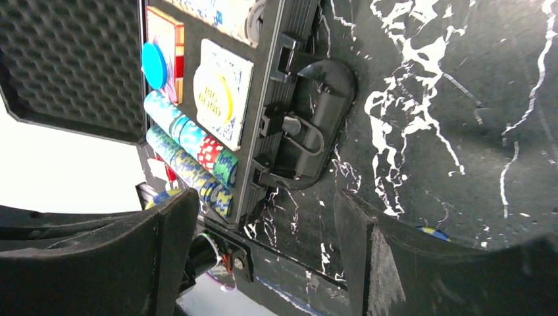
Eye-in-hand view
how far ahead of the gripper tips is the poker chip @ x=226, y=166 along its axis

10.6 centimetres.

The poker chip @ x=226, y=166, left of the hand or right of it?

Left.

